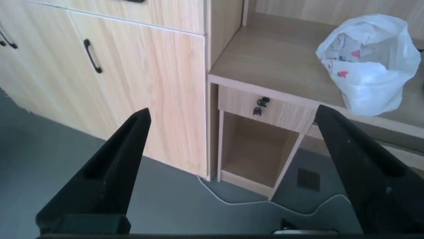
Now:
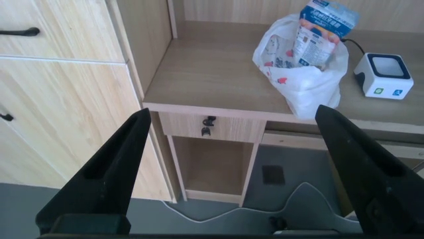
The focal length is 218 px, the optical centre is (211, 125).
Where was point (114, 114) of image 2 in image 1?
[181, 81]
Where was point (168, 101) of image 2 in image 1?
[230, 77]
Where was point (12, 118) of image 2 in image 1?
[101, 71]
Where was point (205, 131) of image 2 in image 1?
[257, 111]
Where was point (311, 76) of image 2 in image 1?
[375, 72]
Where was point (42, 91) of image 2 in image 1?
[130, 51]
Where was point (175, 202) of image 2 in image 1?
[208, 180]
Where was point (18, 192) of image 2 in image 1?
[84, 140]
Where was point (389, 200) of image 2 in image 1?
on the gripper
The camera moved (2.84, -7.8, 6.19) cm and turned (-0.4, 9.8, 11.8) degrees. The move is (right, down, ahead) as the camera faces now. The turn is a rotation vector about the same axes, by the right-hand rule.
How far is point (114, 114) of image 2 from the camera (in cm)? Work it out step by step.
In image 1: (181, 81)
Lens distortion: small
Without the rotation = (181, 81) rotated by (0.4, -9.8, -11.8) degrees = (133, 89)
Disparity in y = 89 - 114 = -25 px
Pixels from centre = 89 - 125 = -36 px
Depth = (focal length × move down - pixels from centre × move ahead) / disparity = (218 × (-7.8) - (-36) × 6.19) / (-25) = (-1700.4 - (-222.84)) / (-25) = -1477.56 / (-25) = 59.1 cm
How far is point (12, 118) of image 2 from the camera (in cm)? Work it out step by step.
In image 1: (101, 71)
Lens distortion: small
Without the rotation = (101, 71) rotated by (0.4, -9.8, -11.8) degrees = (39, 94)
Disparity in x = 39 - 12 = 27 px
Pixels from centre = 39 - 211 = -172 px
Depth = (focal length × move right - pixels from centre × move ahead) / disparity = (218 × 2.84 - (-172) × 6.19) / 27 = (619.12 - (-1064.68)) / 27 = 1683.8 / 27 = 62.4 cm
